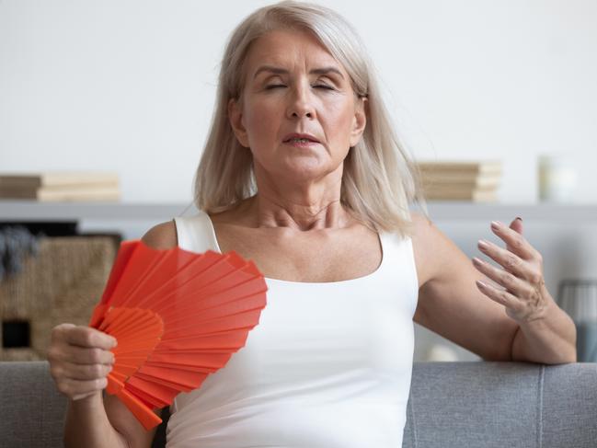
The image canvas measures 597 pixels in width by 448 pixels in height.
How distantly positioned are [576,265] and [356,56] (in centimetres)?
270

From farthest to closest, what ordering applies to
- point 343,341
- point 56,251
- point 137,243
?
point 56,251 → point 343,341 → point 137,243

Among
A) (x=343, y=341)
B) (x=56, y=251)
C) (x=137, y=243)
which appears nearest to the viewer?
(x=137, y=243)

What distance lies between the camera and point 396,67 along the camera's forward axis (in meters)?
4.09

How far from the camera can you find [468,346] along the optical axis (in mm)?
1875

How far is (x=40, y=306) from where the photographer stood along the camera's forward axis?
357 cm

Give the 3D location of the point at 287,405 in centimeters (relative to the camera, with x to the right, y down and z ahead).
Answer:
(-2, 28, 161)

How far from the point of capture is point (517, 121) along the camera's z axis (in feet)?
13.6

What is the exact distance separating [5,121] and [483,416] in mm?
2850

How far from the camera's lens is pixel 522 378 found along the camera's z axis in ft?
5.90

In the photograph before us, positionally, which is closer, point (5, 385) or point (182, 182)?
point (5, 385)

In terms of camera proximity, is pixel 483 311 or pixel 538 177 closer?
pixel 483 311

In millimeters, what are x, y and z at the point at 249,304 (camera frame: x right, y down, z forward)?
(-73, 120, 1531)

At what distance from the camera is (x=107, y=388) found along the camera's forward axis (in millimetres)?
1423

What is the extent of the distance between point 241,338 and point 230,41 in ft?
1.95

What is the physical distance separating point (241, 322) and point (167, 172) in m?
2.61

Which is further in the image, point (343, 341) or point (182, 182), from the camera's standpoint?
point (182, 182)

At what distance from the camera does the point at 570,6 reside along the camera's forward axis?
13.7 feet

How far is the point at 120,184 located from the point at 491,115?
152cm

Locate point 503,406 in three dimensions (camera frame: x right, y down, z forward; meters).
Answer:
(0.36, 0.32, 1.78)

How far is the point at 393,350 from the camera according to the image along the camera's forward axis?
1.69 meters

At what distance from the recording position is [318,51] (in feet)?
5.66

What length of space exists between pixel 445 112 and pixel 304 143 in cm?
253
